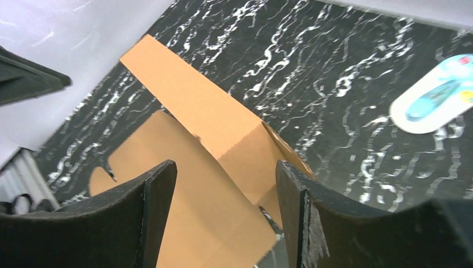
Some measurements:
Prompt: State whether the cardboard located at column 219, row 234 appears left or right of the gripper. Reply in plain English.
Response: To center on the cardboard located at column 219, row 234, the arm must translate left.

Prompt: Tool tip moves 3 in along its heading. Still short of the cardboard located at column 219, row 234 afterwards?
Response: no

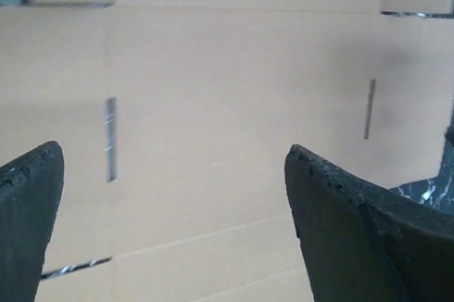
Prompt: State whether the cardboard located at column 253, row 60 appears left or right of the gripper. Reply in plain English.
Response: To center on the cardboard located at column 253, row 60, the arm must translate right.

Prompt: Tool tip moves 4.5 in along its heading. Still short of the cardboard located at column 253, row 60 afterwards?
Response: yes

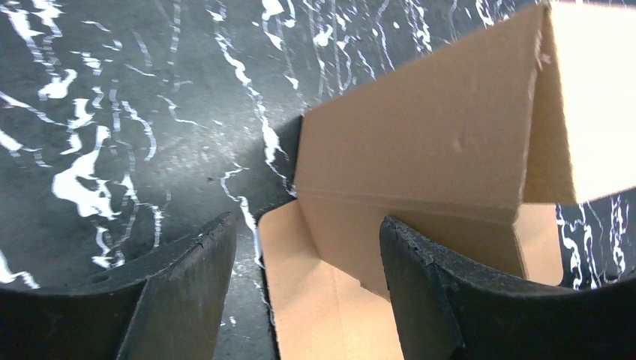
Prompt: State whether the cardboard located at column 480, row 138 appears left or right of the gripper. Reply in plain English.
Response: To center on the cardboard, the arm must translate right.

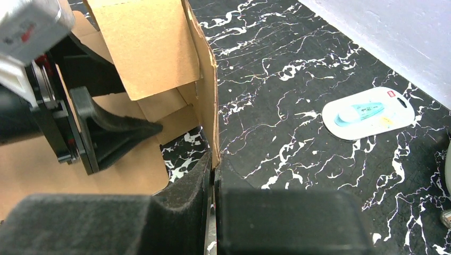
Prompt: State whether the box located at column 157, row 50 appears left or right of the gripper. Reply in plain English.
Response: To center on the box located at column 157, row 50, the arm must translate left.

